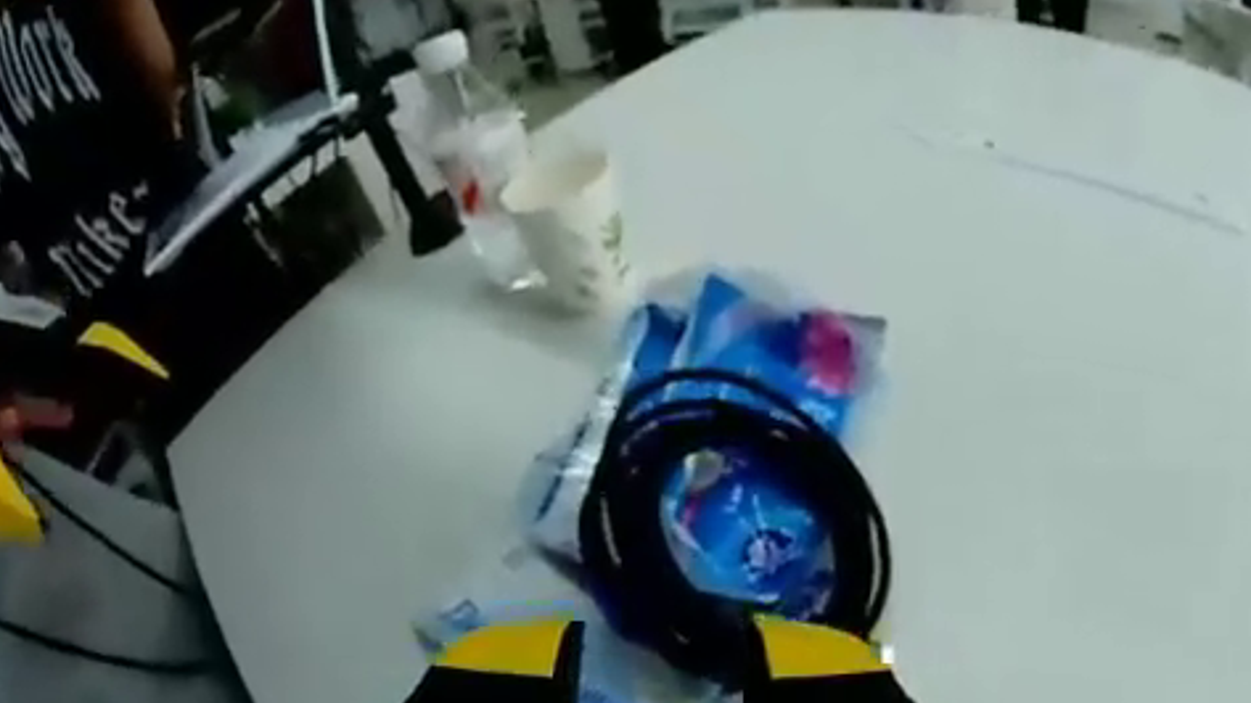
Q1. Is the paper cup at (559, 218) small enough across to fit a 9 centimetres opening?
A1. Yes

